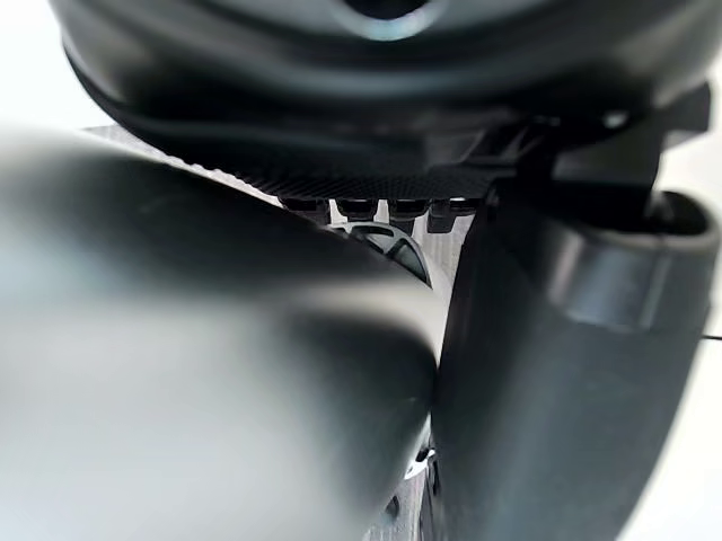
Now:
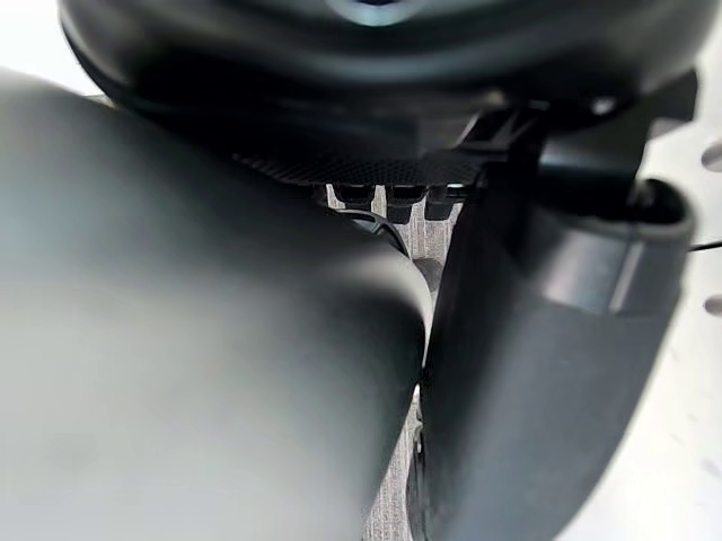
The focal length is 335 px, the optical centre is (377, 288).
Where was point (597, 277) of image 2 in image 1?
moved
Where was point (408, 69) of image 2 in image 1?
moved
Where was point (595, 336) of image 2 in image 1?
moved
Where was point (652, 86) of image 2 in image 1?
moved
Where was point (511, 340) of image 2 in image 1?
moved
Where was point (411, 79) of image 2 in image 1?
moved
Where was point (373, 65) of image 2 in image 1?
moved
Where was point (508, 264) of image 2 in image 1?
on the gripper
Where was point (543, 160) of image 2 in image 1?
moved
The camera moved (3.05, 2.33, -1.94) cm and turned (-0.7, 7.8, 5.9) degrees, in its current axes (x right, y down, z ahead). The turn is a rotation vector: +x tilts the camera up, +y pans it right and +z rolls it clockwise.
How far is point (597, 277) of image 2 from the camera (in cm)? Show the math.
Match in image 1: it moved, so can't triangulate
Depth ≈ 4.2 cm
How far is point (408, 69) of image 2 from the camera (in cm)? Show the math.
Match in image 1: it moved, so can't triangulate
Depth ≈ 4.4 cm
